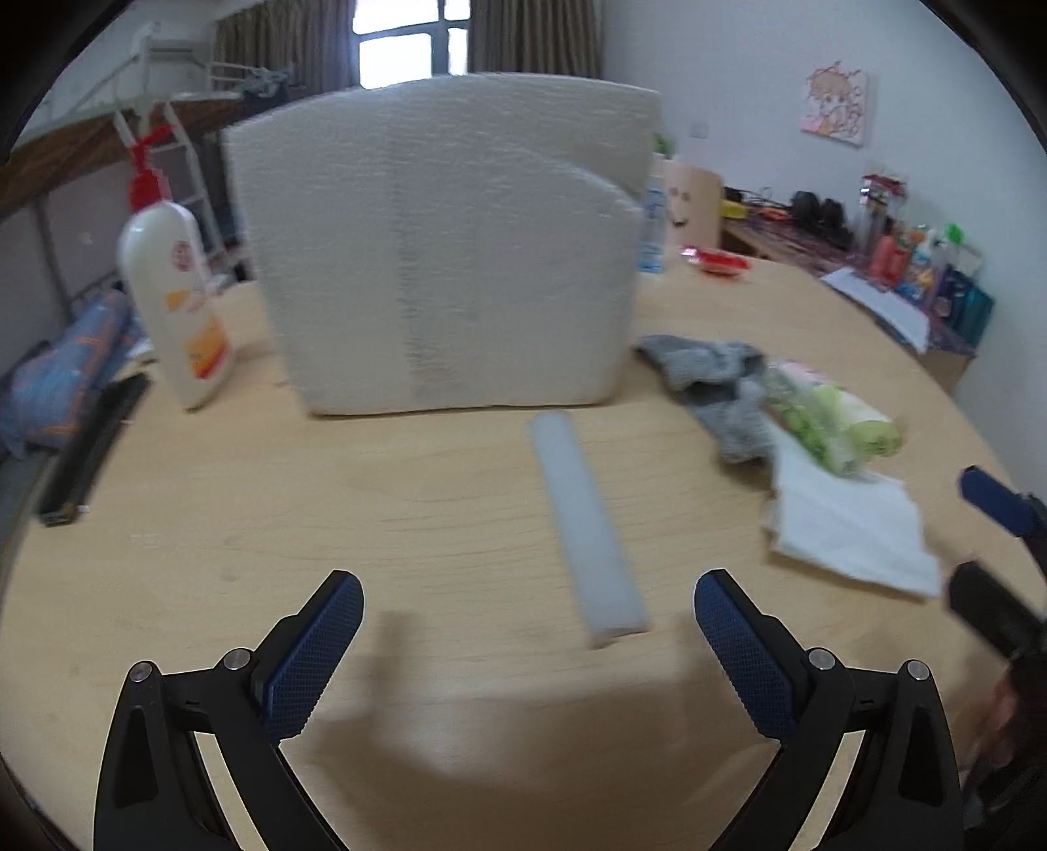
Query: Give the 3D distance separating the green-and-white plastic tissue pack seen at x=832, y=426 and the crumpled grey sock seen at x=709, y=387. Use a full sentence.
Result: The estimated distance from the crumpled grey sock seen at x=709, y=387 to the green-and-white plastic tissue pack seen at x=832, y=426 is 0.076 m.
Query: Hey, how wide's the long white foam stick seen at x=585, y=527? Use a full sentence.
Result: The physical width of the long white foam stick seen at x=585, y=527 comes out to 0.024 m.
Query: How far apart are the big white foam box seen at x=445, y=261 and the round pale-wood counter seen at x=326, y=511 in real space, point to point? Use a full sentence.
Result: Measured point to point, the big white foam box seen at x=445, y=261 and the round pale-wood counter seen at x=326, y=511 are 0.121 m apart.
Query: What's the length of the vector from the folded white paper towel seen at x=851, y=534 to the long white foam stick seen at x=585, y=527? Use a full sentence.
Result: Measured in 3D, the distance from the folded white paper towel seen at x=851, y=534 to the long white foam stick seen at x=585, y=527 is 0.126 m.
